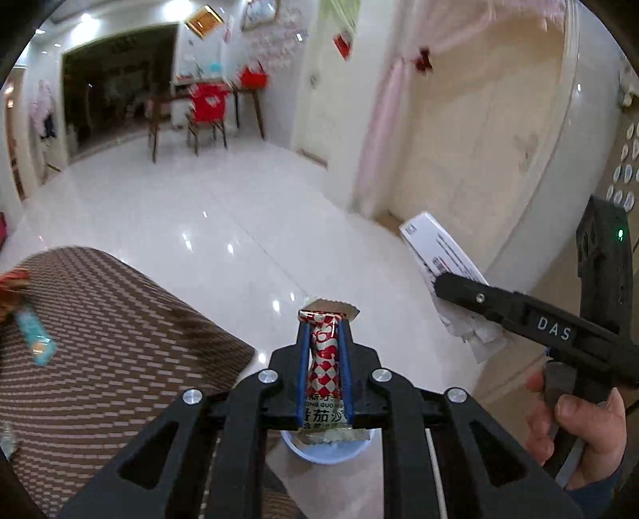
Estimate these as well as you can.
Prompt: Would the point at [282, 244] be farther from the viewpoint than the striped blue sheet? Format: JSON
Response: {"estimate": null}

Prompt: Where in the image can you see a cream door? Format: JSON
Response: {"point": [479, 120]}

